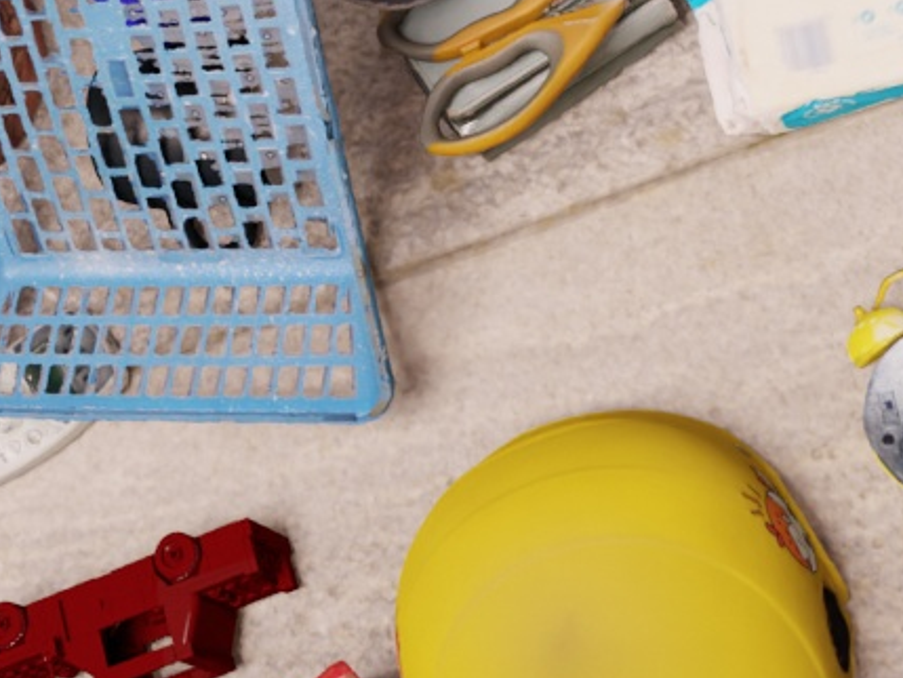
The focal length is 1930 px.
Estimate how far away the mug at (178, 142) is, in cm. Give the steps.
Opposite edges: (94, 145), (308, 146)
True size ≈ 11.3 cm
Apparent size = √((308 − 94)² + (146 − 145)²) = 214 px
Depth = focal length × true size ÷ apparent size = 1930 × 11.3 ÷ 214 = 101.9 cm
